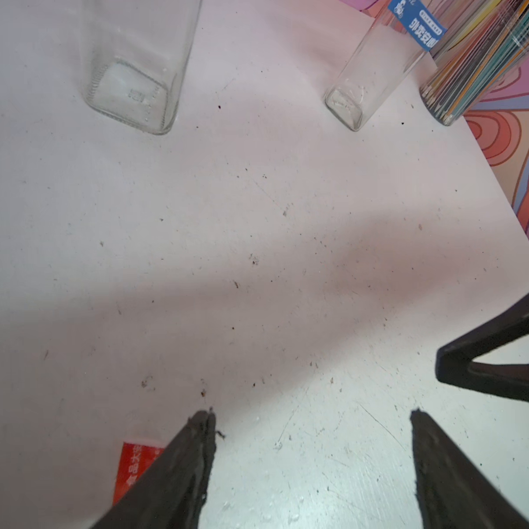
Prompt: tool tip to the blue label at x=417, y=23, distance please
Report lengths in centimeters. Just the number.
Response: 30.7

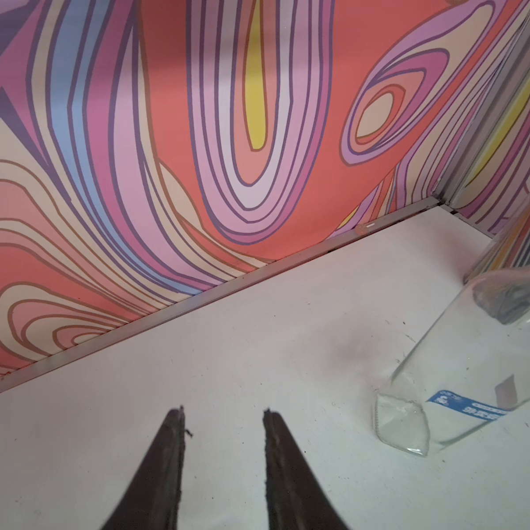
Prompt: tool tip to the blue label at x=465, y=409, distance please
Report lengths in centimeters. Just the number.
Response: 22.1

